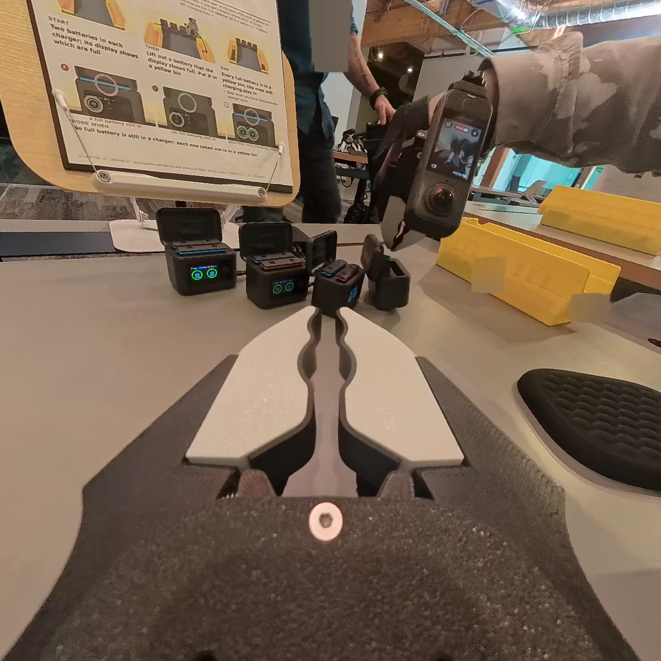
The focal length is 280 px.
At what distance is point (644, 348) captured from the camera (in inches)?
17.58

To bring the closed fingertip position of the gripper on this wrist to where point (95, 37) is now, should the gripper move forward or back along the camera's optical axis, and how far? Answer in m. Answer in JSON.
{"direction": "forward", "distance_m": 0.175}

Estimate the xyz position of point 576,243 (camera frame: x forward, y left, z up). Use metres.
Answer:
(0.608, -0.540, 0.191)

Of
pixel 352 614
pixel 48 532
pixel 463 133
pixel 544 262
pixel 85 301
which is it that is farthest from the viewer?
pixel 544 262

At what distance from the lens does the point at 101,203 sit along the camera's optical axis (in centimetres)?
275.0

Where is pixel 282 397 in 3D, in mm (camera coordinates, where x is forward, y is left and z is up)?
(78, 14, -19)

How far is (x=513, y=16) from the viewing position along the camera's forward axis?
3.578m

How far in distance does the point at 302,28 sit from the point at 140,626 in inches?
50.17

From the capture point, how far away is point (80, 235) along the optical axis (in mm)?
437

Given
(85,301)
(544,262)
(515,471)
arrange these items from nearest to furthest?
(515,471), (85,301), (544,262)

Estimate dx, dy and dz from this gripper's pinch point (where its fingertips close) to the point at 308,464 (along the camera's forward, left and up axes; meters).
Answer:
(0.050, 0.014, -0.103)

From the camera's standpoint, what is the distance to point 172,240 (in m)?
0.349

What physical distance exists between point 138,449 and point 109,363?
225 millimetres

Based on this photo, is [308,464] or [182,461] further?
[308,464]

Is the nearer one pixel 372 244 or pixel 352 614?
pixel 352 614

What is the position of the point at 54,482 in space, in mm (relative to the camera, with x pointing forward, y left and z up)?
(158, 157, -87)

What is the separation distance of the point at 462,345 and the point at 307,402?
0.337m

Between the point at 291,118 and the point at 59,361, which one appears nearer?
the point at 59,361

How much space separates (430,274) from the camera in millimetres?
574

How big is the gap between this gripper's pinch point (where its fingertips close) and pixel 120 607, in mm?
119

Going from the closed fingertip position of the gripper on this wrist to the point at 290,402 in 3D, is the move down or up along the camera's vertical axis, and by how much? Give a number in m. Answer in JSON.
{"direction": "down", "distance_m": 0.029}

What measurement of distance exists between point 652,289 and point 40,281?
3.230 feet

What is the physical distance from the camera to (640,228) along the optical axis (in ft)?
2.156

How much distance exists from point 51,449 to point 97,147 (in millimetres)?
350

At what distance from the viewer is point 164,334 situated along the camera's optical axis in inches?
10.98

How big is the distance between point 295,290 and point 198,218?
0.506 ft

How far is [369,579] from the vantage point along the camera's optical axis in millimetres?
43
